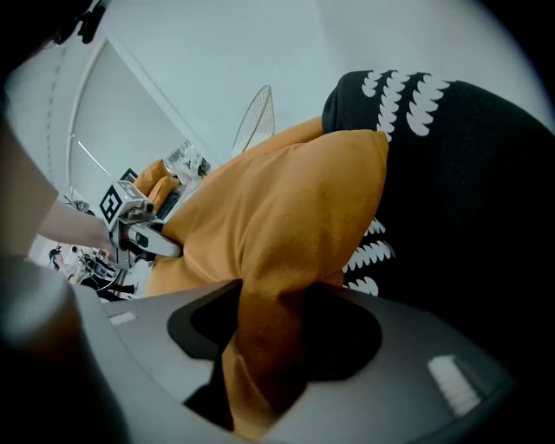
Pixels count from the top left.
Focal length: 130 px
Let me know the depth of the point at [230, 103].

I'd estimate 0.804m.

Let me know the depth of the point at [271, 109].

I'd estimate 0.731m.

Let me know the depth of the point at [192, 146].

I'd estimate 1.096m.

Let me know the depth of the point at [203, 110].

I'd estimate 0.809m.

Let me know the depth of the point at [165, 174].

I'd estimate 0.805m.

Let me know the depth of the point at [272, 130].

I'd estimate 0.822m.

